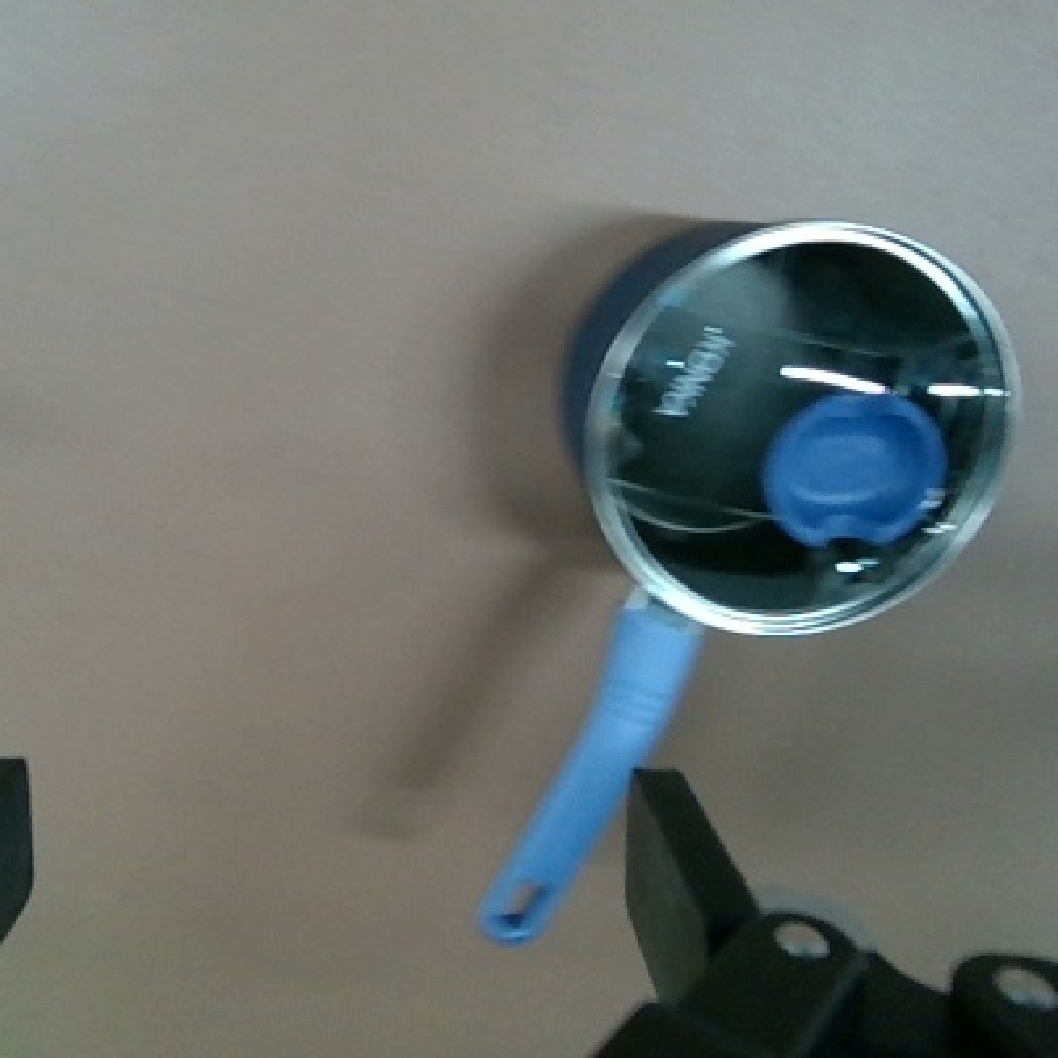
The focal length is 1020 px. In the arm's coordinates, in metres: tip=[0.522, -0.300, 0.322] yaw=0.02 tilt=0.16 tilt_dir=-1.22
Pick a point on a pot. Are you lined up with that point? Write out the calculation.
Pot: at (802, 429)
Going straight down, the gripper lands at: (335, 408)
Offset right in the image ≈ 0.163 m
Offset up in the image ≈ 0.016 m (measured in the arm's xy plane; from this camera angle, the point appears below the landing spot)
Image right, in the arm's axes = (cos(yaw), sin(yaw)) = (cos(0.02), sin(0.02)) = (1.000, 0.020)
Image up, in the arm's axes = (-sin(yaw), cos(yaw)) = (-0.020, 1.000)
Move = offset right × image right + offset up × image up = 0.163 × (1.000, 0.020) + 0.016 × (-0.020, 1.000) = (0.163, 0.019) m
Target = tip + move = (0.522, -0.300) + (0.163, 0.019) = (0.685, -0.281) m
Distance to move = √(0.163² + 0.019²) = 0.164 m
Lined up (within 0.02 m)? 0.164 ≥ 0.02, so no
